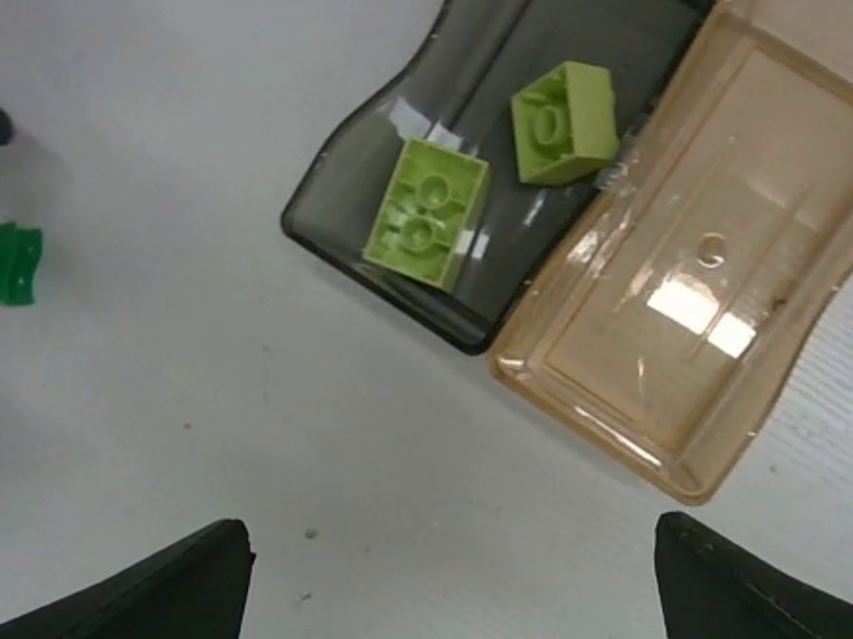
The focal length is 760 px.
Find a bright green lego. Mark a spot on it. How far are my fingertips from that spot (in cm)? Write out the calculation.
Where the fingertips would meet: pixel (450, 533), depth ≈ 14.9 cm
Bright green lego: pixel (438, 189), depth ≈ 27.8 cm
Ahead = object depth - fingertip depth = 27.8 - 14.9 = 12.9 cm
Right of the fingertips ≈ -0.9 cm
Down from the fingertips ≈ -10.9 cm
Distance = √(ahead² + right² + down²) = √(12.9² + (-0.9)² + (-10.9)²) = 16.9 cm
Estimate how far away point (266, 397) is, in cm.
31.5
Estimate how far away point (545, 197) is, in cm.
29.0
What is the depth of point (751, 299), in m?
0.282
